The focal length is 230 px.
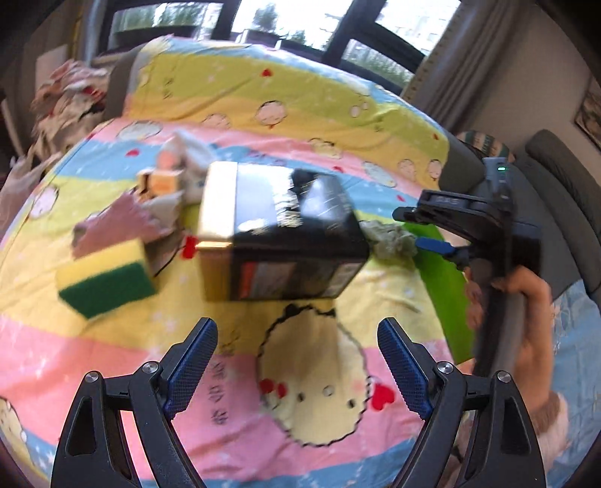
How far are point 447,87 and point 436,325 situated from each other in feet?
4.082

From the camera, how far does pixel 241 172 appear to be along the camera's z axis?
0.211m

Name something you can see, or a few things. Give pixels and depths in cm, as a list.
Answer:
- cloth (391, 240): 33.3 cm
- yellow-and-green scouring sponge (107, 277): 13.5 cm
- black-and-gold rectangular carton (278, 236): 17.3 cm

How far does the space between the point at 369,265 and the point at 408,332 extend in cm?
11.0

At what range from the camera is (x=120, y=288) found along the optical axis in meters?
0.154

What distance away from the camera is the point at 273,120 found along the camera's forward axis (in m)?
0.489

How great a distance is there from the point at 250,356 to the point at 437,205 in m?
0.214

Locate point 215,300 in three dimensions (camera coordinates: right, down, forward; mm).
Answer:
(-81, 42, 211)

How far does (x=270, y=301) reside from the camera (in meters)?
0.239

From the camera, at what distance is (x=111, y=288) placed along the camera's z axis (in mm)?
146

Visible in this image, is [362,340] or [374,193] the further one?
[374,193]

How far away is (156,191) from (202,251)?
4.56 inches

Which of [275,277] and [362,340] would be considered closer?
[275,277]

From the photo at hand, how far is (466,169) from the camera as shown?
2.268 feet

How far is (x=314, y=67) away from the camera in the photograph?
46.1 cm

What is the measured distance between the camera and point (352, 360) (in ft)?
0.734

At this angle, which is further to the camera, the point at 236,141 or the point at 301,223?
the point at 236,141

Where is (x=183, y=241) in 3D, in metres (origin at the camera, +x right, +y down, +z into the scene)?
(-0.135, -0.018, 0.248)
